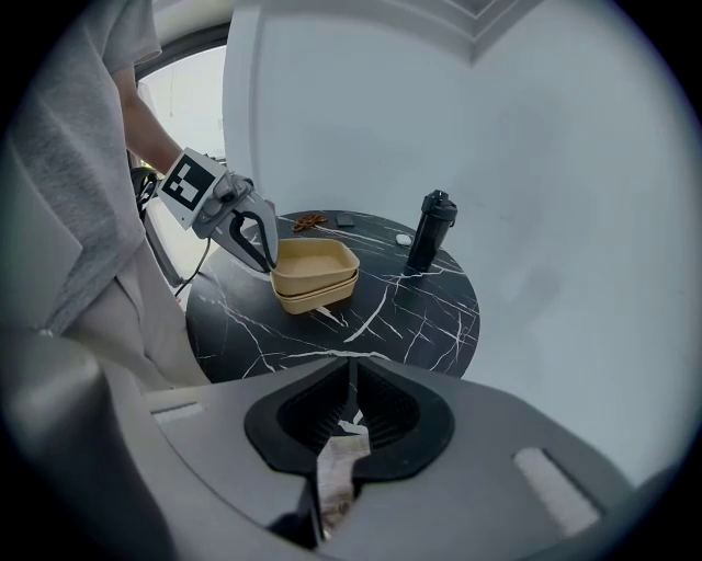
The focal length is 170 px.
**Question:** Which has the larger distance to the camera, the white disc or the round black marble table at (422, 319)?
A: the white disc B: the round black marble table
**Answer:** A: the white disc

**Question:** Work out how far the black bottle is from the camera's viewpoint.
A: 0.386 m B: 1.751 m C: 0.822 m D: 0.182 m
**Answer:** A: 0.386 m

**Question:** Any idea how wide the black bottle is?
A: 0.072 m B: 0.110 m C: 0.031 m D: 0.047 m
**Answer:** A: 0.072 m

